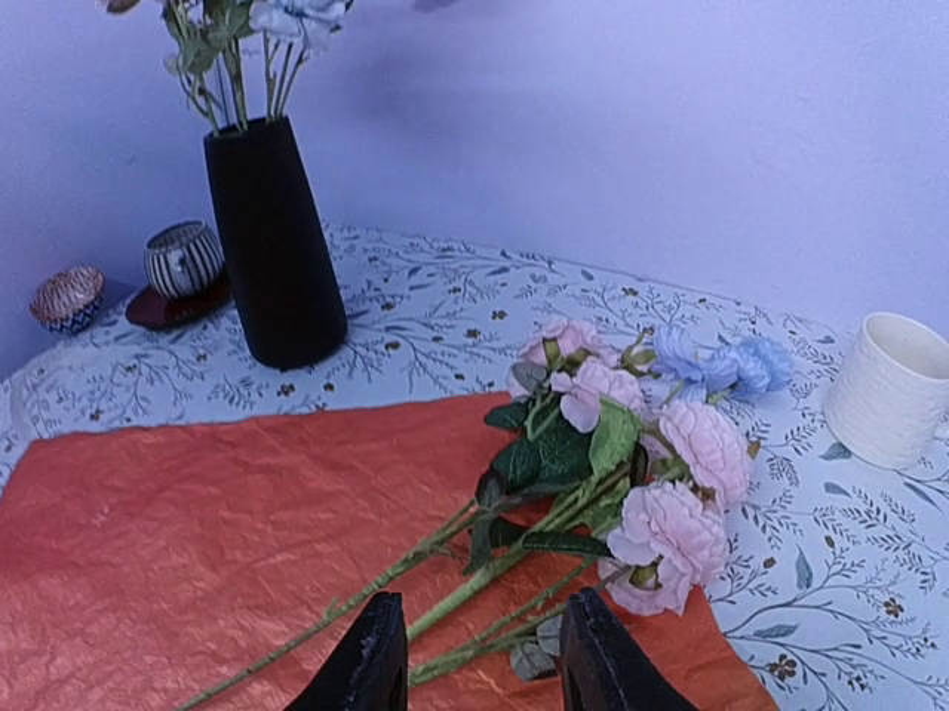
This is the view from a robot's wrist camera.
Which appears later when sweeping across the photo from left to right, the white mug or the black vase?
The white mug.
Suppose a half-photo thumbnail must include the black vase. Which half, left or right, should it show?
Left.
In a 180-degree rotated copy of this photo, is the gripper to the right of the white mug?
Yes.
